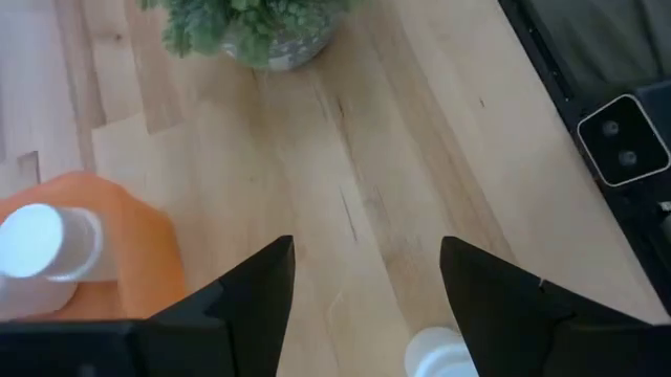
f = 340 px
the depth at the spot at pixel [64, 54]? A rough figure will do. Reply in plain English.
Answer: The camera sees the spot at pixel [64, 54] at a depth of 28 centimeters.
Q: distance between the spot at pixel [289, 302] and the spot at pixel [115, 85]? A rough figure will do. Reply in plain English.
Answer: The direct distance between the spot at pixel [289, 302] and the spot at pixel [115, 85] works out to 26 centimeters.
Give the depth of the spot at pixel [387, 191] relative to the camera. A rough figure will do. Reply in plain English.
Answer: The camera is separated from the spot at pixel [387, 191] by 22 centimeters.
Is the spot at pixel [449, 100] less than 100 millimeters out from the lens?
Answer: no
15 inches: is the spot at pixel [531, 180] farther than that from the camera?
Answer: no
